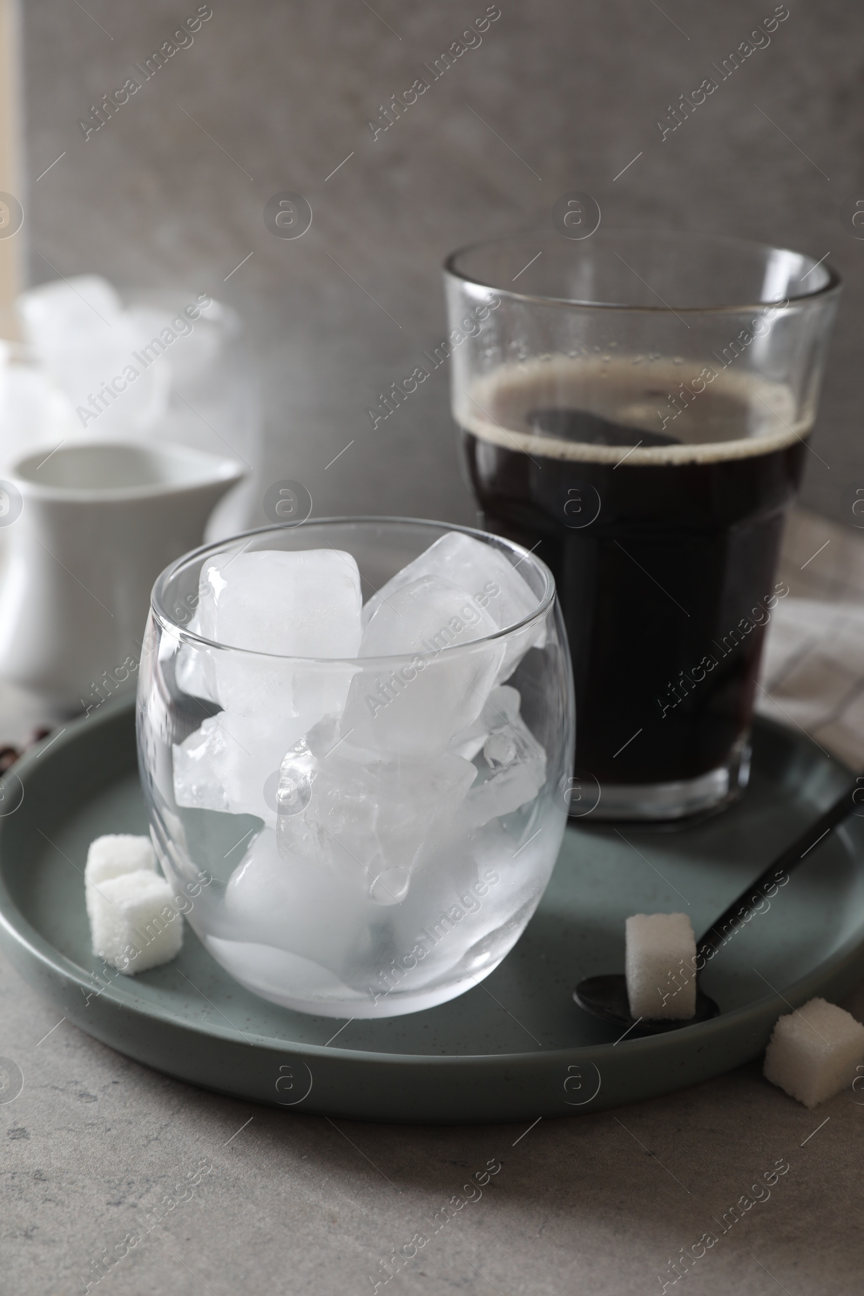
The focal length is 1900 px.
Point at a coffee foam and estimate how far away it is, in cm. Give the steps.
Location: (638, 407)
Endpoints: (453, 399), (811, 418)
Size in pixels = sqrt((811 - 453)^2 + (418 - 399)^2) = 359 px
Real size: about 8.3 cm
Depth = focal length * real size / size in pixels = 1900 * 8.3 / 359 = 43.9 cm
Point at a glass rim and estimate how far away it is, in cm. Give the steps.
Location: (360, 664)
Endpoints: (150, 598), (554, 586)
Size in pixels = sqrt((554 - 150)^2 + (598 - 586)^2) = 404 px
Real size: about 7.8 cm
Depth = focal length * real size / size in pixels = 1900 * 7.8 / 404 = 36.7 cm
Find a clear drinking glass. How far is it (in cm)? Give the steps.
Location: (647, 476)
Endpoints: (621, 237), (677, 813)
Size in pixels = sqrt((677 - 621)^2 + (813 - 237)^2) = 579 px
Real size: about 13.8 cm
Depth = focal length * real size / size in pixels = 1900 * 13.8 / 579 = 45.3 cm
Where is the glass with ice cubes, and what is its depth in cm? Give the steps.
Location: (356, 756)
Endpoints: (349, 522), (364, 1016)
Size in pixels = sqrt((364 - 349)^2 + (1016 - 522)^2) = 494 px
Real size: about 9.5 cm
Depth = focal length * real size / size in pixels = 1900 * 9.5 / 494 = 36.5 cm
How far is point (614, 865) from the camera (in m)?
0.448
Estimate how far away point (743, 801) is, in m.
0.482
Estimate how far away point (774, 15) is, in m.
0.605
